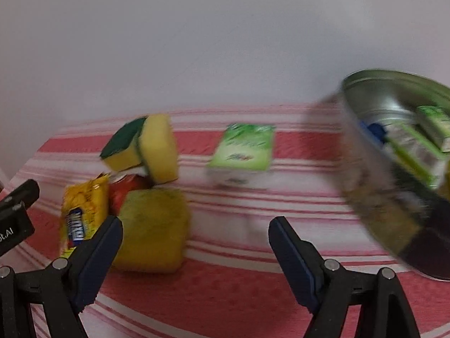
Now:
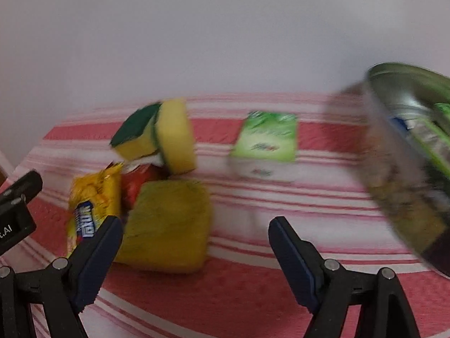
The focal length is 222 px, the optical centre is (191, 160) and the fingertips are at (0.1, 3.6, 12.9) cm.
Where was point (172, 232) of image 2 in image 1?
[152, 236]
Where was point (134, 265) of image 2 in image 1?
[118, 266]
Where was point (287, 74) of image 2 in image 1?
[267, 86]
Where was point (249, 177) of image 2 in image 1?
[226, 185]
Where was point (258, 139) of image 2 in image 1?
[234, 150]
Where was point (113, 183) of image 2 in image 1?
[101, 192]
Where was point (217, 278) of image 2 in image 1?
[193, 278]
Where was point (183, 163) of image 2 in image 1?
[167, 173]
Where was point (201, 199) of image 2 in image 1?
[178, 206]
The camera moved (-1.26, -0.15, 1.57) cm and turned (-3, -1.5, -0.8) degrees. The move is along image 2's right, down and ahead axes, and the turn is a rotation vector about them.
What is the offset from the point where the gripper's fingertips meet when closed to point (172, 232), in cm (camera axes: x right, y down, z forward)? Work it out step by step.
Match in image 1: (152, 236)
Lens distortion: too large to triangulate
Depth by eye ≈ 13.6 cm
Right of the camera ≈ -1.2 cm
Down from the camera ≈ 4.6 cm
From the fingertips = (right, down, depth) − fingertips = (-1.2, 4.6, 13.6) − (0.1, 3.6, 12.9) = (-1.3, 1.0, 0.7) cm
If I closed now, would that point be between the fingertips? maybe
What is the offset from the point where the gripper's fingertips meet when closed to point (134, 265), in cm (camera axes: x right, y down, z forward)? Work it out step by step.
Match in image 1: (118, 266)
Lens distortion: too large to triangulate
Depth by eye ≈ 13.6 cm
Right of the camera ≈ -3.9 cm
Down from the camera ≈ 7.2 cm
From the fingertips = (right, down, depth) − fingertips = (-3.9, 7.2, 13.6) − (0.1, 3.6, 12.9) = (-4.0, 3.6, 0.7) cm
If I closed now, would that point be between the fingertips? no
